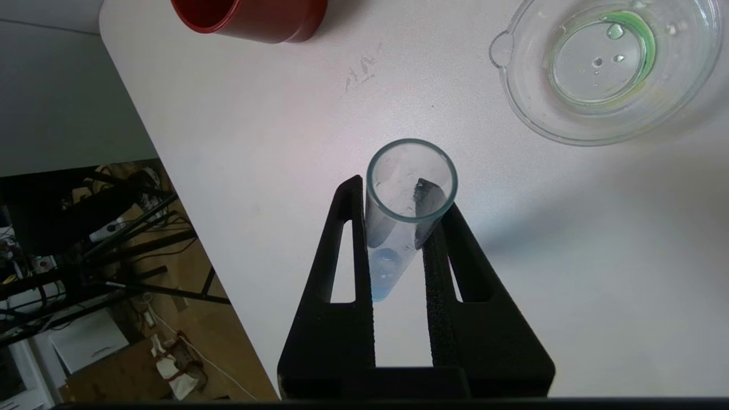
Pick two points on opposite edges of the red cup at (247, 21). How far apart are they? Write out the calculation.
Actual size ≈ 10.2 cm
Edge pixels: (183, 21), (321, 21)
Size in the image = 321 - 183 = 138 px
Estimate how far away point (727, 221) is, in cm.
19.2
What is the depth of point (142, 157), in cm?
90.3
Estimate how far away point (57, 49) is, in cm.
49.0
